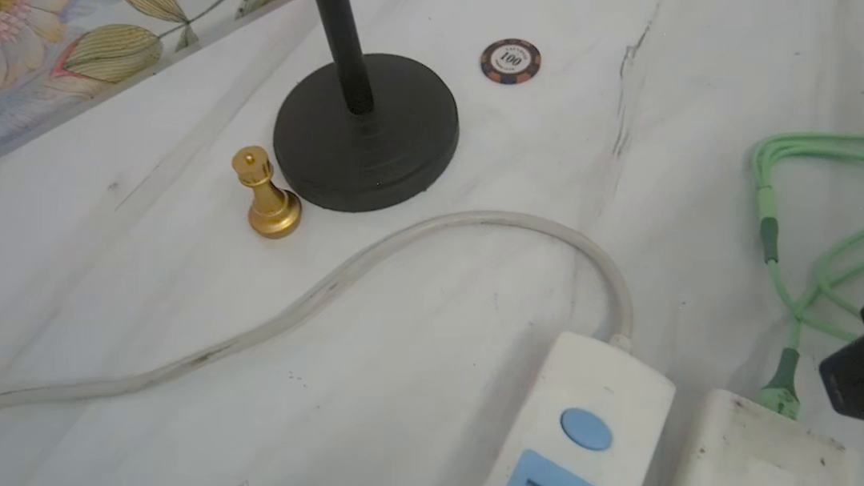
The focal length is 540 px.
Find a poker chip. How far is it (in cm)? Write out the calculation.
Position in the image: (510, 61)
Opposite edges: (480, 62), (541, 62)
Size in pixels = 541 - 480 = 61 px
Real size ≈ 4.0 cm
Distance from the camera = focal length * real size / size in pixels = 540 * 4.0 / 61 = 35.4 cm
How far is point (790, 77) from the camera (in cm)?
33.5
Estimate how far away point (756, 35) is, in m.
0.357
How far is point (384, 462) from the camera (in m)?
0.234
